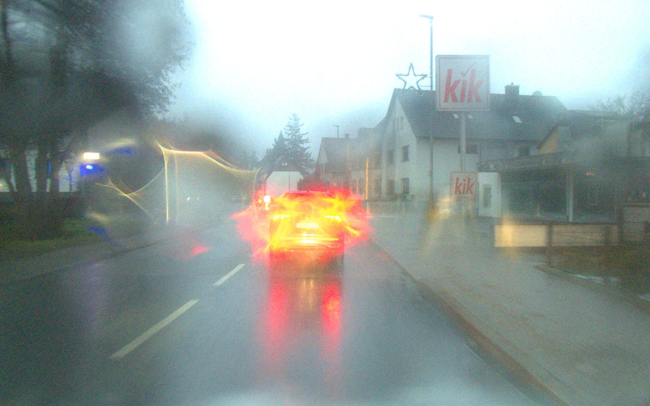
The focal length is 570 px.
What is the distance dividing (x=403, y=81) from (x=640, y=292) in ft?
52.1

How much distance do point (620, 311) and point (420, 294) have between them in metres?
2.95

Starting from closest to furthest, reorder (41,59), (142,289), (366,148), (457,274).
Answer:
(142,289)
(457,274)
(41,59)
(366,148)

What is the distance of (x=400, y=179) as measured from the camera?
175ft

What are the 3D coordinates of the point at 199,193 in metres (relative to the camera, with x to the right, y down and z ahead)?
(-13.50, -1.04, 61.86)

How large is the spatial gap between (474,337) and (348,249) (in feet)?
21.2

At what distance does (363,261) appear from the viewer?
13.2 m

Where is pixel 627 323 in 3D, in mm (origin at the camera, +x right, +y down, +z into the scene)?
(3431, 1299, 6482)

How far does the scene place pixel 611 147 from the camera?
82.8ft

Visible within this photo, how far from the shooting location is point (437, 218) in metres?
21.9

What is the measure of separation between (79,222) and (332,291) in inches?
715

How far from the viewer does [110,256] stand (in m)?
15.1

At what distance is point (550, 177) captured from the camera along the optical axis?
127 ft

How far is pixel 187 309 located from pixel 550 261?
7.30 meters

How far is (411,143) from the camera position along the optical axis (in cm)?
5047

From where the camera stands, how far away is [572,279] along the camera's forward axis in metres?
9.68

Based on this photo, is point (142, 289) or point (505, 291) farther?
point (142, 289)

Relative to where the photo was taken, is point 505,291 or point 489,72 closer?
point 505,291

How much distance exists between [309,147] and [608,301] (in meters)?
7.11

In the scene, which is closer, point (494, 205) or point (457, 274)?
point (457, 274)

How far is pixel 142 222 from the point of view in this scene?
89.3 feet

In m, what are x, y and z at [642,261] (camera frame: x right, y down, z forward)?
(4.97, 0.87, 8.94)

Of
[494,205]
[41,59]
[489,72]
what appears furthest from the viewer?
[494,205]
